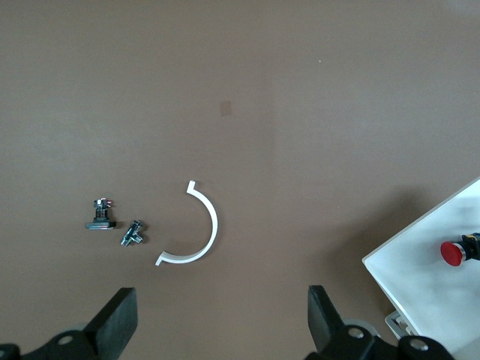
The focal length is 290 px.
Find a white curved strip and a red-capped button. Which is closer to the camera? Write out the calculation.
White curved strip: pixel (166, 256), depth ≈ 61.9 cm
Red-capped button: pixel (452, 255), depth ≈ 45.3 cm
Compare the depths: 45.3 < 61.9
Closer to the camera: red-capped button
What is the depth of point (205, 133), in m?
0.61
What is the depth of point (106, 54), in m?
0.60
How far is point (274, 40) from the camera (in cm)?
58.7
